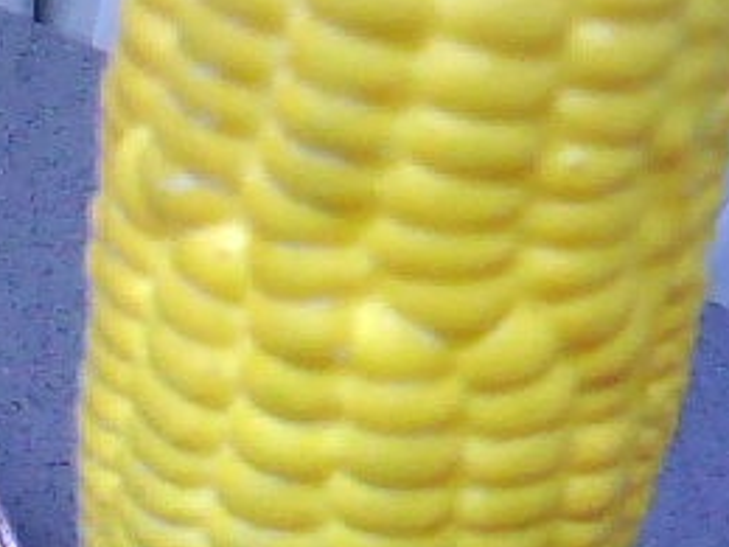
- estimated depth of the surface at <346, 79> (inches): 3.1
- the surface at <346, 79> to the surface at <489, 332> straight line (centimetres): 1.8
